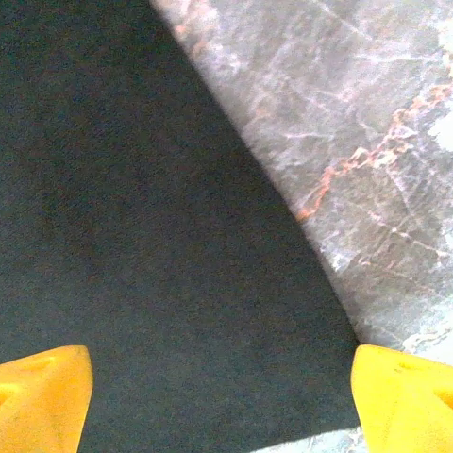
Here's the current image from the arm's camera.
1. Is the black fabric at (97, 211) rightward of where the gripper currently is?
no
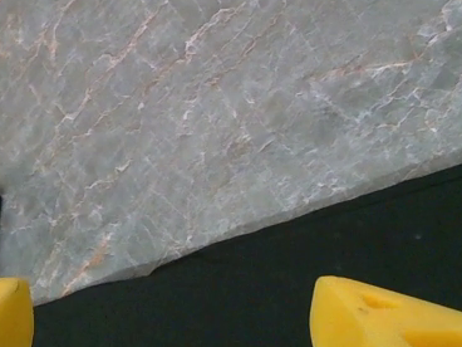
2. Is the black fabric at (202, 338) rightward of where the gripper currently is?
yes
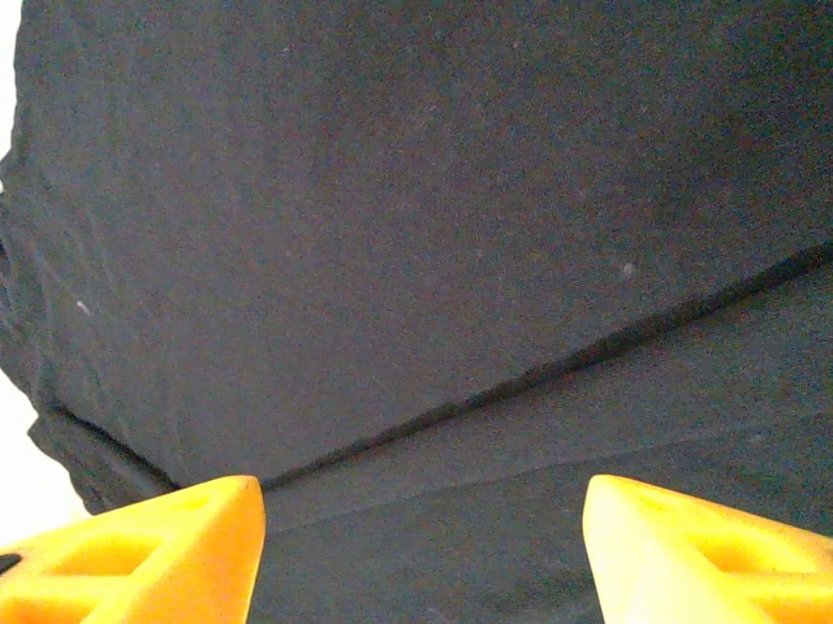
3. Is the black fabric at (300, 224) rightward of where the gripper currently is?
no
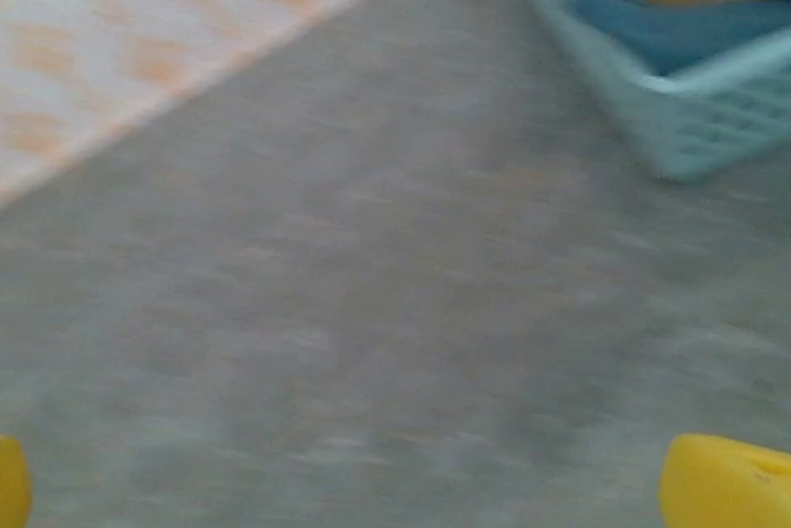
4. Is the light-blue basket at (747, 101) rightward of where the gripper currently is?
yes
